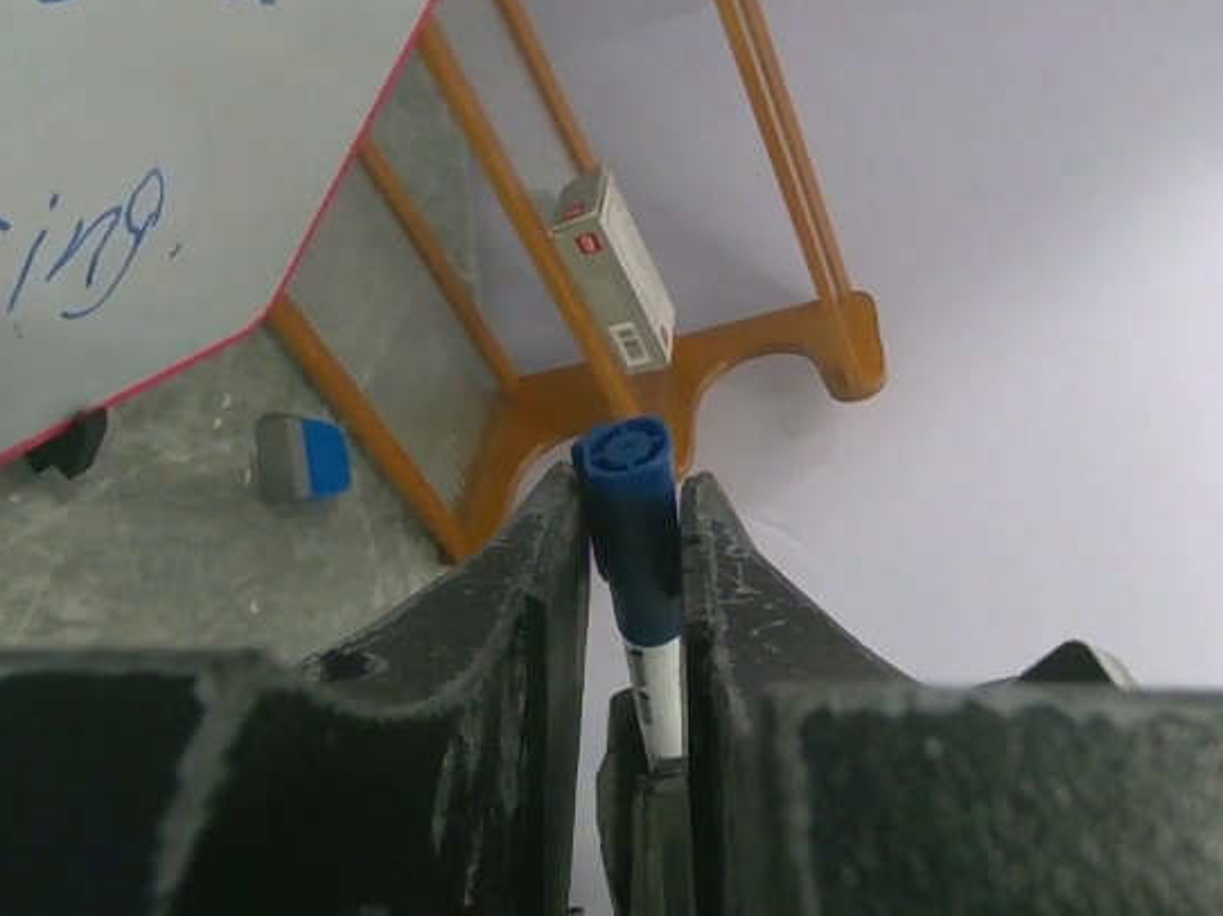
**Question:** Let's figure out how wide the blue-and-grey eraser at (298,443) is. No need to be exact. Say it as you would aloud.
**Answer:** Forty-nine millimetres

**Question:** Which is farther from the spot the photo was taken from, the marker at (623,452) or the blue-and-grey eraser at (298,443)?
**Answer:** The blue-and-grey eraser

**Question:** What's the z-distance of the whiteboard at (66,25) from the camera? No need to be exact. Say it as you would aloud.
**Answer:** Two hundred forty-one millimetres

